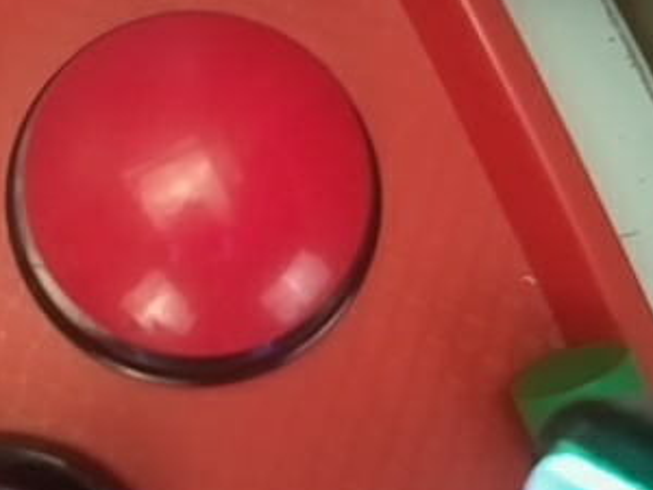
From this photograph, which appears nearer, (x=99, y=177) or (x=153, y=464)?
(x=99, y=177)

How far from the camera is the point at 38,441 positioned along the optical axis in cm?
17.1

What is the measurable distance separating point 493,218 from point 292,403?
71 millimetres

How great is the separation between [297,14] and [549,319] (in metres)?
0.104

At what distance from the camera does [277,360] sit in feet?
0.535

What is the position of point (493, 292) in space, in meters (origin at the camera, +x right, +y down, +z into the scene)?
(0.044, 0.013, 0.192)

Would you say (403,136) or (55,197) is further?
(403,136)

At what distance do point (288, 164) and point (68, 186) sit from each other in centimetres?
4.6

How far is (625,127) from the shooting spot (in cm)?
20.5

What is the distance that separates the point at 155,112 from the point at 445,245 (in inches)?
3.31

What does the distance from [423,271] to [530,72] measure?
56 mm

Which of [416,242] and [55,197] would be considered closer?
[55,197]

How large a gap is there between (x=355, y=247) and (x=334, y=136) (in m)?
0.024

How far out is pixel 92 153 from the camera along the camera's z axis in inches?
5.70

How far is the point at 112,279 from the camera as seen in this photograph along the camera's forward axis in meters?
0.144

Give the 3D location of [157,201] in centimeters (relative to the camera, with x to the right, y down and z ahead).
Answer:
(-3.4, -0.9, 14.5)

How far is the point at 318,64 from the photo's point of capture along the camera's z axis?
15.8 centimetres

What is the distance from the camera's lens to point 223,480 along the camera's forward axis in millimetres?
178

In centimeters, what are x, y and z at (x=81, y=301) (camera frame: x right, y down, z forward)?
(-5.0, 1.2, 14.3)

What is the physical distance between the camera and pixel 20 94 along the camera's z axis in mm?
175

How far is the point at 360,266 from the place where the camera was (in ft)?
0.530
